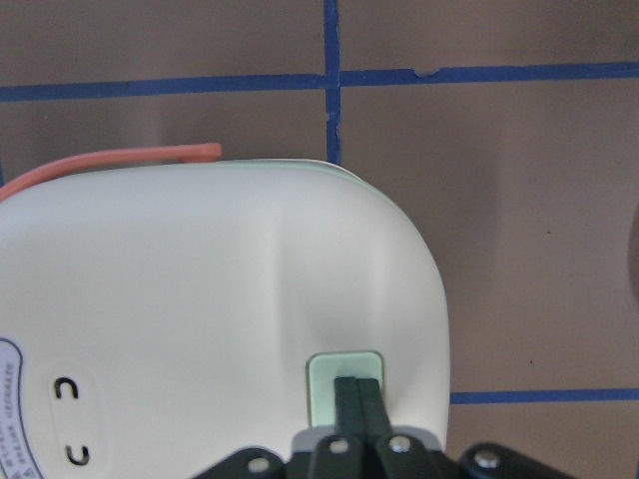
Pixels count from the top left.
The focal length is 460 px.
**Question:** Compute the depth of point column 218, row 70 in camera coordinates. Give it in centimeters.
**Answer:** It's 30.7 centimeters away.

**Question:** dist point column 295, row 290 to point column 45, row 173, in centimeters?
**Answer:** Estimated: 13.2 centimeters.

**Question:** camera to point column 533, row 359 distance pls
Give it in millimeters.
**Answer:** The depth is 344 millimeters.

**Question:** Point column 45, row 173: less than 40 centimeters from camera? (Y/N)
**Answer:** Y

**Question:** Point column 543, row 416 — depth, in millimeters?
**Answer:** Roughly 353 millimeters.

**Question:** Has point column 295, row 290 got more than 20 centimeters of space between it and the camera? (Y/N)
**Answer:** N

